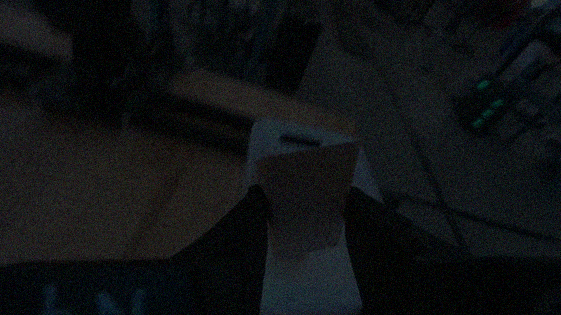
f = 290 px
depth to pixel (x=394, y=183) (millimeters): 1801
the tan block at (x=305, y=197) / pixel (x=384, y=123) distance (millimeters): 2440
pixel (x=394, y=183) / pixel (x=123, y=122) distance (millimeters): 1735
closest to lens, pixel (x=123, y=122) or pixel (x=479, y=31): pixel (x=123, y=122)
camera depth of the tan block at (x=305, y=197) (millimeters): 97
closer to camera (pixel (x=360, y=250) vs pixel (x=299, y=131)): pixel (x=360, y=250)
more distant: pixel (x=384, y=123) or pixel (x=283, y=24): pixel (x=384, y=123)
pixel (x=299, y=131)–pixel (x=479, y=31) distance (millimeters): 5704
